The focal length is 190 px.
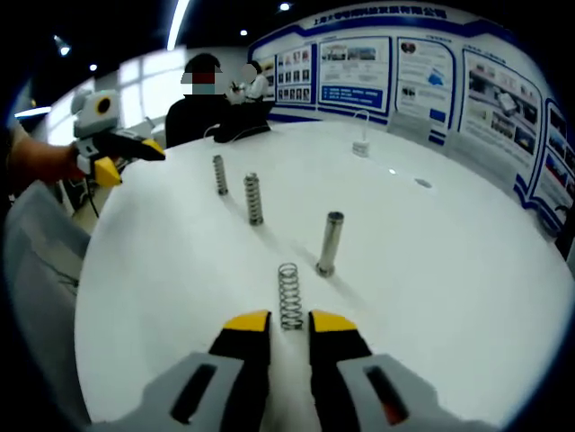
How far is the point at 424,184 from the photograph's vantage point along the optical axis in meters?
0.318

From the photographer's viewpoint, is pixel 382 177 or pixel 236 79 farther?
pixel 236 79

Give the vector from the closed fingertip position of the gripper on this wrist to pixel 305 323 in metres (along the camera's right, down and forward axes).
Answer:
(0.007, 0.009, -0.006)

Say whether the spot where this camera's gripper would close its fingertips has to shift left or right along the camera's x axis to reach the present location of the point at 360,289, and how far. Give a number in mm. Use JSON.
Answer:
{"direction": "right", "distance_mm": 53}

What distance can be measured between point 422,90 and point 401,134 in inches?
23.72

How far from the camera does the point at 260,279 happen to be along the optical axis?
0.149 meters

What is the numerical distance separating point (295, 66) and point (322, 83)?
0.739 meters

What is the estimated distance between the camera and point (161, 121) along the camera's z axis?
3.085 m

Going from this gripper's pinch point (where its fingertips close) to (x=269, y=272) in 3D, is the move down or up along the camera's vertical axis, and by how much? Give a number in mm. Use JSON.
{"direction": "up", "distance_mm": 20}

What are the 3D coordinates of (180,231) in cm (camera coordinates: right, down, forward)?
(-12.9, 1.1, 19.4)

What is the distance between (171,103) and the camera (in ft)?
9.781

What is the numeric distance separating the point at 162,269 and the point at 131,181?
1.184 feet

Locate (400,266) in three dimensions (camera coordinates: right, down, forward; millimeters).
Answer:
(105, 43, 156)

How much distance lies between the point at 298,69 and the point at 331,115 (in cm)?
109.8

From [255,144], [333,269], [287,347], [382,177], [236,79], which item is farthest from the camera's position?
[236,79]

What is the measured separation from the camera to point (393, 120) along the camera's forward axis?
1.497 meters

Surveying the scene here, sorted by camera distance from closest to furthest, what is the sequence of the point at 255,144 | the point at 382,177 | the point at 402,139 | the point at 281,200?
the point at 281,200 → the point at 382,177 → the point at 255,144 → the point at 402,139

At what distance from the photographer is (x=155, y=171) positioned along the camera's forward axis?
37.4cm

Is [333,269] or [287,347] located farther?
[333,269]

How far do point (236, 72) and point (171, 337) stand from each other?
5.072 meters

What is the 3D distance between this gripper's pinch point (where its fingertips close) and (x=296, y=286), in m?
0.021

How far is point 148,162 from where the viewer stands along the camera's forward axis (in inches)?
17.80

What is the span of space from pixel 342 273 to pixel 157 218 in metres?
0.242

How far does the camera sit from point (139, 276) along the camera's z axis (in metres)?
0.138

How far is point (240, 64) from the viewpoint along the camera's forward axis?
328.0cm

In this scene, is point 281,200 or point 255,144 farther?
point 255,144

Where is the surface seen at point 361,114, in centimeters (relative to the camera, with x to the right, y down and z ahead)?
(89.8, -135.4, 198.3)
